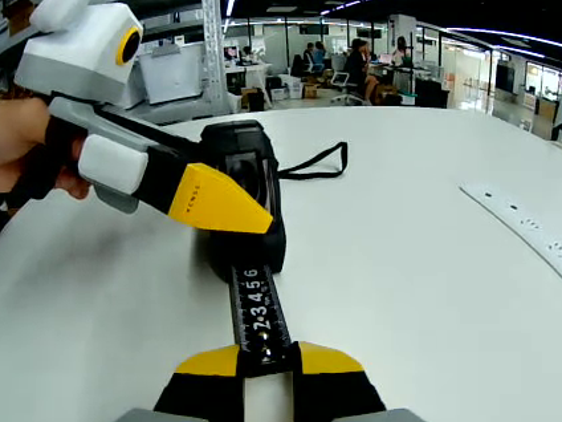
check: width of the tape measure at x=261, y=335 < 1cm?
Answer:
No.
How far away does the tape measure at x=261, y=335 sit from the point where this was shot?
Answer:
I'd say 0.117m.
